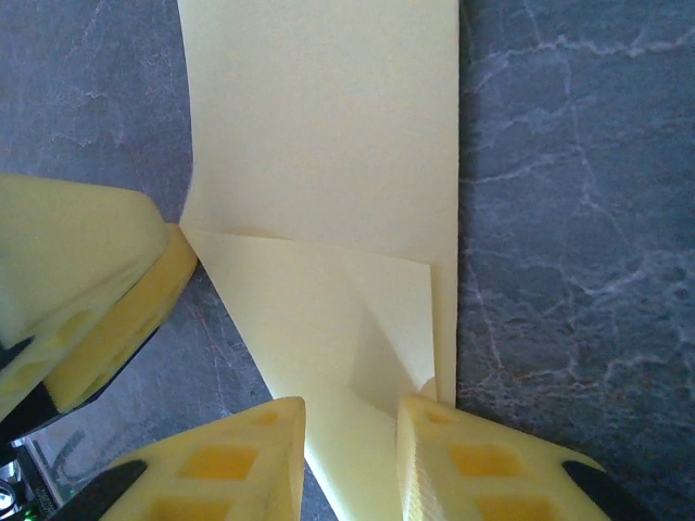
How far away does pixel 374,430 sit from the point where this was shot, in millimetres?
I'd estimate 100 mm.
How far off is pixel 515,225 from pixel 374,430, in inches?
Just about 2.3 in.
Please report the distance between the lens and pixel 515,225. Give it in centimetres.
I'd say 7.3 cm.
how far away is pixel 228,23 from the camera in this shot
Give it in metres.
The camera is 0.118 m from pixel 228,23.
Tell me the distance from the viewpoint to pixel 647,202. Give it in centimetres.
Pixel 647,202 sits about 6.0 cm away.
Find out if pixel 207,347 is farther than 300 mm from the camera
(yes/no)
no
